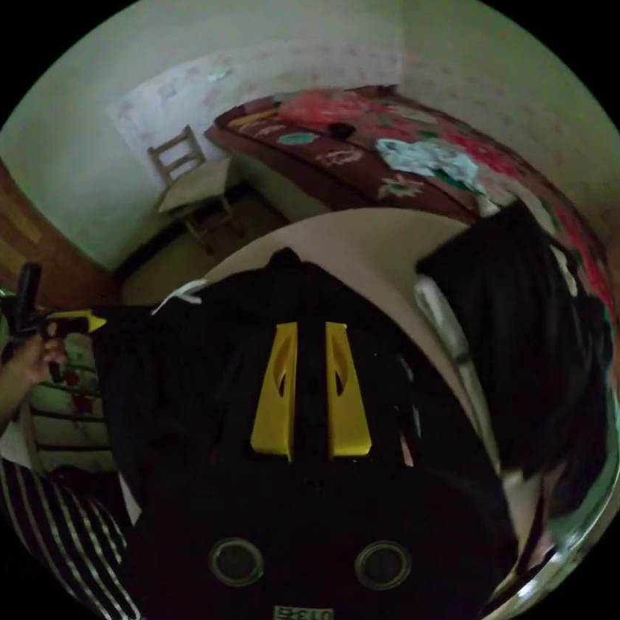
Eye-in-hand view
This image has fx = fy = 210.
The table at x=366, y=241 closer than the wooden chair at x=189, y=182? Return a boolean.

True

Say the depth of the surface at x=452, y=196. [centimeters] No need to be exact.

I'd estimate 43 centimeters.

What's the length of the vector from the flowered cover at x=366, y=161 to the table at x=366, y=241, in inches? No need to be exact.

It comes to 16 inches.

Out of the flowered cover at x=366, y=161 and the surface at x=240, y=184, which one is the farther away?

That would be the surface at x=240, y=184.

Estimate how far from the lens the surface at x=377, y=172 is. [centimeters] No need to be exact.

About 50 centimeters from the camera.

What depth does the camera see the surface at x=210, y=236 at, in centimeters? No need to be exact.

137 centimeters or so.

